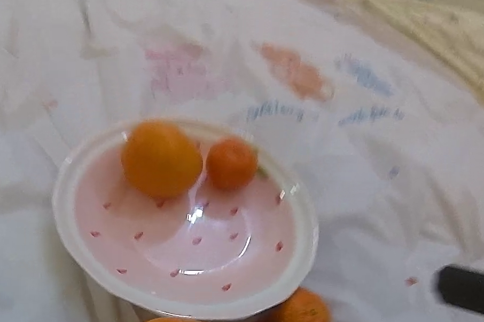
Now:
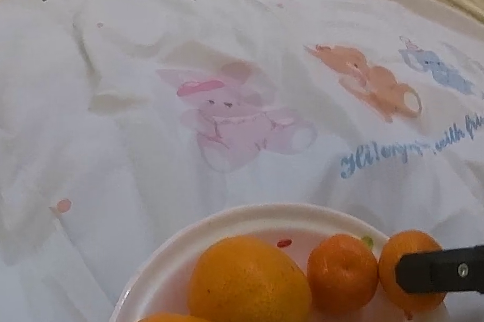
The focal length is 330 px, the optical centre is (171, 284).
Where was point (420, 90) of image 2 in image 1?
[338, 85]
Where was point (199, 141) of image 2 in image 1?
[152, 84]
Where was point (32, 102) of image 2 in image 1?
[39, 43]
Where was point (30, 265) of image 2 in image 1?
[20, 134]
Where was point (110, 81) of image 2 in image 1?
[99, 40]
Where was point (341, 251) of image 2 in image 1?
[228, 145]
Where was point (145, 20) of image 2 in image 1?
[137, 3]
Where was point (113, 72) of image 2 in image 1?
[103, 34]
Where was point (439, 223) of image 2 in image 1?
[319, 158]
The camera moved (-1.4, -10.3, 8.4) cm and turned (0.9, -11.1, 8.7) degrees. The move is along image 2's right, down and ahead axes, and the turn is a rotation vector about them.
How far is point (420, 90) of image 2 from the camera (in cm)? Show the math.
In image 1: (338, 85)
Lens distortion: too large to triangulate
Estimated depth: about 23.3 cm
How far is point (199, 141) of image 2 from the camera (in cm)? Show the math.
In image 1: (152, 84)
Lens distortion: too large to triangulate
Estimated depth: about 23.3 cm
